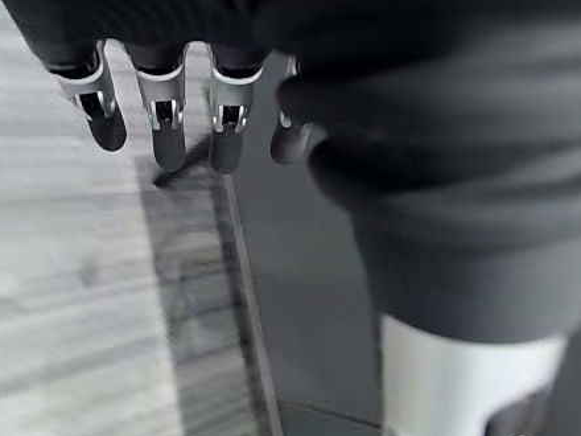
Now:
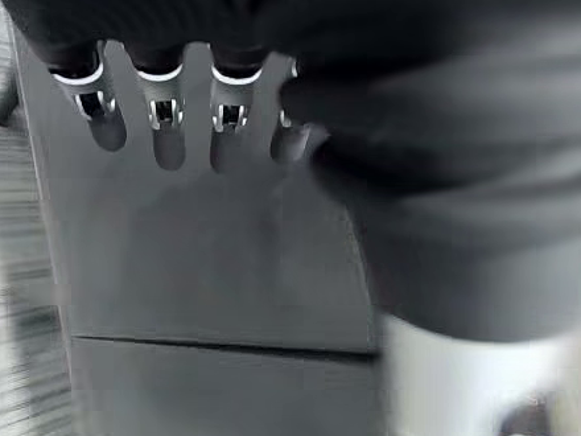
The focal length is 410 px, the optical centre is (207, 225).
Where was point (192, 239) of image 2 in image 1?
hidden
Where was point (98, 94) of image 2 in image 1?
on the gripper
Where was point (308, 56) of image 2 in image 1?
on the gripper
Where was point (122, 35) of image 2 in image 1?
on the gripper
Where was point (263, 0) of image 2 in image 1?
on the gripper
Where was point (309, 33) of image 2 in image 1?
on the gripper
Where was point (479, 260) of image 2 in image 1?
on the gripper
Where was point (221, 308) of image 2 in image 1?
hidden
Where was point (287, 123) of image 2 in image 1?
on the gripper
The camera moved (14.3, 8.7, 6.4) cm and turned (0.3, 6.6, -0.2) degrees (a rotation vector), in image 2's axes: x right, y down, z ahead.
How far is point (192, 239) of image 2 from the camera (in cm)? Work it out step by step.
Match in image 1: hidden, so can't triangulate
Estimated depth ≈ 23.7 cm
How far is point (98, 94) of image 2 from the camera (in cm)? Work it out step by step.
Match in image 1: it moves with the camera, so can't triangulate
Estimated depth ≈ 13.7 cm
